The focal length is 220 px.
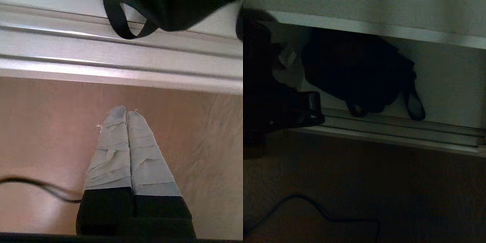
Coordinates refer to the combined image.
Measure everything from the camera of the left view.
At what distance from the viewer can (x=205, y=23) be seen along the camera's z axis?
0.395m

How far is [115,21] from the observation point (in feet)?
1.092

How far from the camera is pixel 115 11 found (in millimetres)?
328

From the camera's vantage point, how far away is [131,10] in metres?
0.340

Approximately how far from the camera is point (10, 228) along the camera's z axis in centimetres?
49.4

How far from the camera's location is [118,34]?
0.344 m

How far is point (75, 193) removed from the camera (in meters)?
0.527
